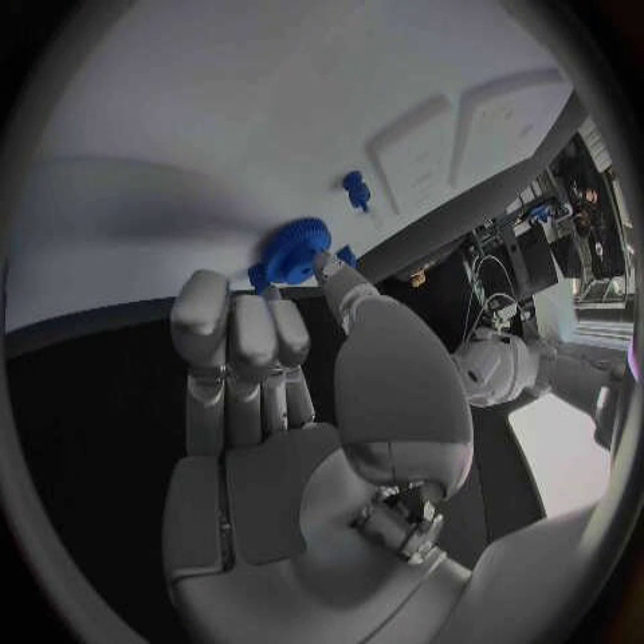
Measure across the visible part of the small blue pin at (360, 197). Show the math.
Physical size ~ 2.2 cm
Edge pixels: (349, 174), (367, 211)
Size in the image = sqrt((367 - 349)**2 + (211 - 174)**2) = 41 px
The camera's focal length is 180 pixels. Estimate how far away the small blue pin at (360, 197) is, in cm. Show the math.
Depth = focal length * physical size / size in the image = 180 * 2.2 / 41 = 9.7 cm
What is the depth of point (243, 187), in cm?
7.5
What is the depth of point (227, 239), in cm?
10.4
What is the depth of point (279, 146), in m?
0.064
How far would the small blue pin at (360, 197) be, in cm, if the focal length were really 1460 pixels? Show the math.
Depth = focal length * physical size / size in the image = 1460 * 2.2 / 41 = 78.3 cm
